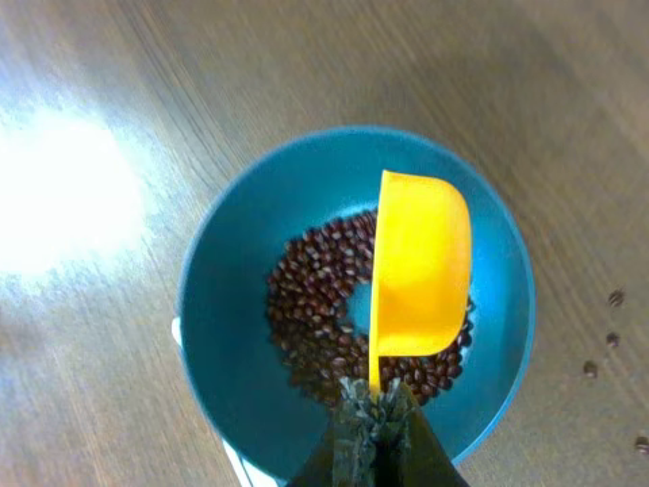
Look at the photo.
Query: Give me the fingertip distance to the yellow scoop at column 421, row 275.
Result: Something like 1.9 in.
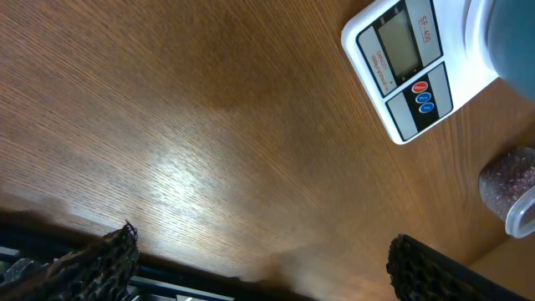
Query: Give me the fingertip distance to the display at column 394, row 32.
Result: Something like 7.0 in.
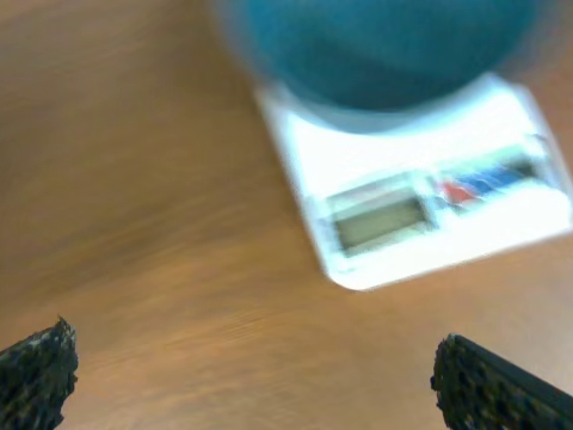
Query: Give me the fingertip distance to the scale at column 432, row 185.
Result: Something like 7.7 in.
